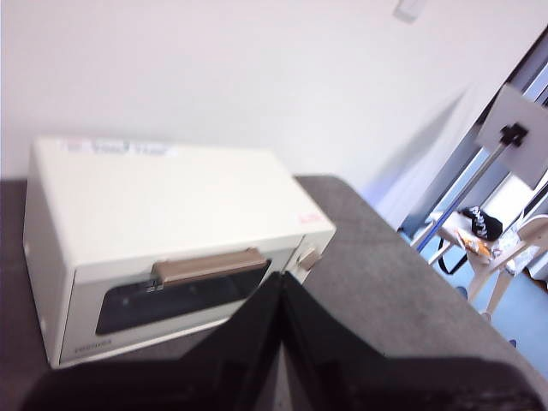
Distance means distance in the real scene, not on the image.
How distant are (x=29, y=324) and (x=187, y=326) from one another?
19.5 cm

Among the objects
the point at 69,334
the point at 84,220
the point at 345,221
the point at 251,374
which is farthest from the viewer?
the point at 345,221

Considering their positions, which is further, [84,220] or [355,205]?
[355,205]

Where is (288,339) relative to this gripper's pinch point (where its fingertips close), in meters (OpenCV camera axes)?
(0.001, 0.007, -0.017)

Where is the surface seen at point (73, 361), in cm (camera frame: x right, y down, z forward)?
(-23.9, 18.0, 45.1)

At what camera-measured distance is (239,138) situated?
0.865m

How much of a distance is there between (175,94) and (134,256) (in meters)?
0.418

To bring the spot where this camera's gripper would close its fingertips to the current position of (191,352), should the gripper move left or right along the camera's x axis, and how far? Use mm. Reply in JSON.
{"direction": "left", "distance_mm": 20}

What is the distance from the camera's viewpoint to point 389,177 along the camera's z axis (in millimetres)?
1349

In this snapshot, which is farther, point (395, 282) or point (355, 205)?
point (355, 205)

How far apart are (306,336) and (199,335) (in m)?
0.537

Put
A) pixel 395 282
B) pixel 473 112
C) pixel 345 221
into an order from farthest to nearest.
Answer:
pixel 473 112 → pixel 345 221 → pixel 395 282

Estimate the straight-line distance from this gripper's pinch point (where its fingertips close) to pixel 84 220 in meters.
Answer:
0.324

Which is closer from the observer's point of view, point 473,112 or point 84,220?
point 84,220

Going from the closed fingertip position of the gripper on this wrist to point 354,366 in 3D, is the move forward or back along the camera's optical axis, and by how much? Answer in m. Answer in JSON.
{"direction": "back", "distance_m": 0.067}

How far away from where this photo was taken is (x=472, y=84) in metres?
1.209

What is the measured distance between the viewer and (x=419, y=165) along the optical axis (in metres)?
1.403

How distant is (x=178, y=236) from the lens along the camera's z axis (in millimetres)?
421

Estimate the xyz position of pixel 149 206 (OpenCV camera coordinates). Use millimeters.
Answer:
(-147, 1, 437)

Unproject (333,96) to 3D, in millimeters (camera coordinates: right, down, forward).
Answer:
(126, -262, 928)

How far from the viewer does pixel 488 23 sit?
3.426ft

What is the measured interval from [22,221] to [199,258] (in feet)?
1.145

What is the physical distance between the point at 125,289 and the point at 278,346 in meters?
0.338

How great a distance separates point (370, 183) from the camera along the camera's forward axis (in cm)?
132.0

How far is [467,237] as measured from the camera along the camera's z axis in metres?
2.013

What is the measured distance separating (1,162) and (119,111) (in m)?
0.202

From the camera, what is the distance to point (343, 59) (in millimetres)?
864
